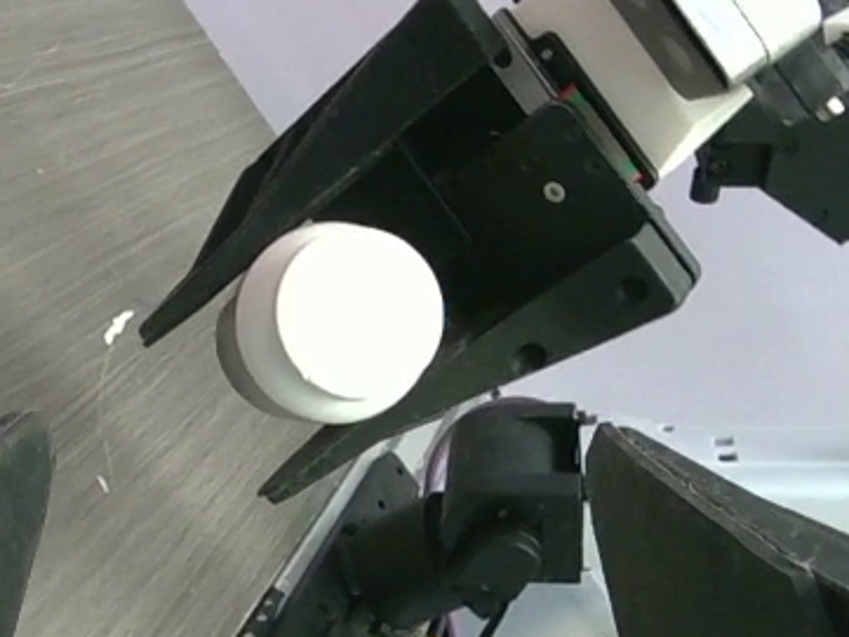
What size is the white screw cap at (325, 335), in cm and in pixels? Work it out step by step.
Physical size: about 5.1 cm
Edge pixels: (274, 412), (392, 236)
Size in the image = sqrt((392 - 274)^2 + (412 - 236)^2) = 212 px
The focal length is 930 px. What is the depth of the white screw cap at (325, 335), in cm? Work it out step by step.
Distance = focal length * physical size / size in the image = 930 * 5.1 / 212 = 22.4 cm
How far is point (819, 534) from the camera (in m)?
0.098
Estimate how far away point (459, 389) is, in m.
0.250
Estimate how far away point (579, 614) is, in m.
0.711
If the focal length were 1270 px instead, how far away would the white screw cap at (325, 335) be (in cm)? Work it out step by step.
Distance = focal length * physical size / size in the image = 1270 * 5.1 / 212 = 30.6 cm
